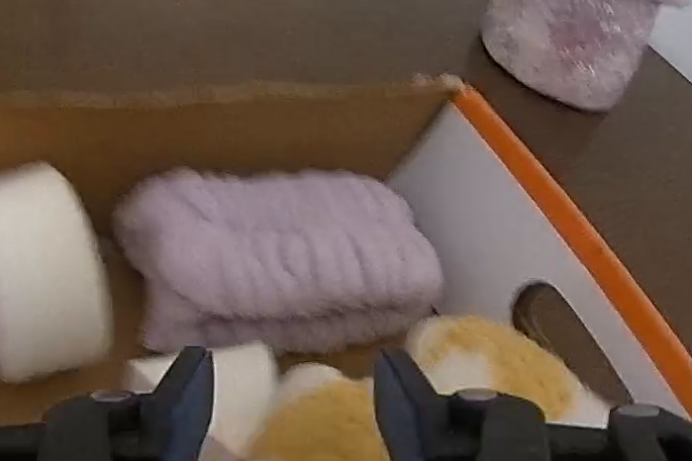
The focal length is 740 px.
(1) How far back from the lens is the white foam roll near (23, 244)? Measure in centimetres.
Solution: 18.0 centimetres
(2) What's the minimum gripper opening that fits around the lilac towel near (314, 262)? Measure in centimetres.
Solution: 5.8 centimetres
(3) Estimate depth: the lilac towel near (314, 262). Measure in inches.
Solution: 9.0 inches
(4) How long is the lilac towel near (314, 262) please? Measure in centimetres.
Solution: 10.2 centimetres
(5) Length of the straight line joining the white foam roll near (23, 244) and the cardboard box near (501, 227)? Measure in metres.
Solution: 0.164 metres
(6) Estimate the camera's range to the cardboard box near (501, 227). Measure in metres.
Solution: 0.260 metres
